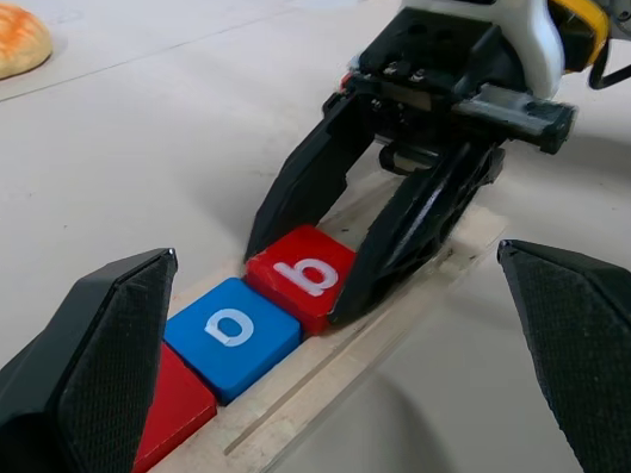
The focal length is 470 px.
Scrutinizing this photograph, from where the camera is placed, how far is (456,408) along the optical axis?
0.131 metres

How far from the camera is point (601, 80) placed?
23.4cm

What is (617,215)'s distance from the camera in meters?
0.207

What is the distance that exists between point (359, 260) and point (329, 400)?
1.68 inches

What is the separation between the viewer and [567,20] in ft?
0.578

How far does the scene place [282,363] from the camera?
13.7 centimetres

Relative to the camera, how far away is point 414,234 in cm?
14.5

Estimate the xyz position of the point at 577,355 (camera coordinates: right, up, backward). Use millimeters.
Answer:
(43, -20, -78)

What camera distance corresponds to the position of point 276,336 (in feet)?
0.451

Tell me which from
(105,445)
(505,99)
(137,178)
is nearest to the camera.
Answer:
(105,445)

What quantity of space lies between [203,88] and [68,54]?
135mm

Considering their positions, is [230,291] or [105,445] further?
[230,291]

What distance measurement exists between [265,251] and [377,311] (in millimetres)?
43

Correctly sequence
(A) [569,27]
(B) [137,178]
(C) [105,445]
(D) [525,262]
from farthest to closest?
(B) [137,178] → (A) [569,27] → (D) [525,262] → (C) [105,445]

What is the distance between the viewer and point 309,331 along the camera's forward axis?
144mm

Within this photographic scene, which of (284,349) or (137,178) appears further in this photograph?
(137,178)

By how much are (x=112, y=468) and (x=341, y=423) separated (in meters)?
0.070

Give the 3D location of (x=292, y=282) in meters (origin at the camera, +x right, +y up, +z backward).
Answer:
(-0.007, -0.015, -0.150)

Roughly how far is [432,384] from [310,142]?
9.5 centimetres

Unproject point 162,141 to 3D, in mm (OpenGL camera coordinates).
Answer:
(-81, 51, -245)

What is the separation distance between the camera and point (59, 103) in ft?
0.917

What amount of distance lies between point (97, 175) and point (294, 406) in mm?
153

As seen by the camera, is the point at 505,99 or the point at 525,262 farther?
the point at 505,99
